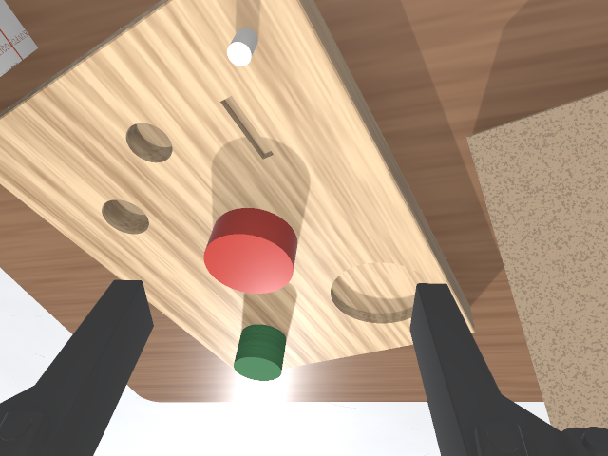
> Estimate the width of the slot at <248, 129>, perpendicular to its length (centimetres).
0.5
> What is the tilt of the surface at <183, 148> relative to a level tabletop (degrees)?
0
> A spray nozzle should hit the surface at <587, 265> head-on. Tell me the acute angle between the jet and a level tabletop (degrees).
45
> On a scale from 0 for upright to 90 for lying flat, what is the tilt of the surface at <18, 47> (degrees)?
0
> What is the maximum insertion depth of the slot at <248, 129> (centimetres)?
0.3
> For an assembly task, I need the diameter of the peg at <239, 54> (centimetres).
0.7
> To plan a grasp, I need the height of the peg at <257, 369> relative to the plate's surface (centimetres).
1.9
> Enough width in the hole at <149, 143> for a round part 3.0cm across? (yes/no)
No.
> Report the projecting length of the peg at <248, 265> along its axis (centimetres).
1.4
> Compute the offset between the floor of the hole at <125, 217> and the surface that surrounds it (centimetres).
1.2
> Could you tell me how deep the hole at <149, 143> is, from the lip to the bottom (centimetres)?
1.0
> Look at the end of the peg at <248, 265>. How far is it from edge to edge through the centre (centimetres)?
3.5
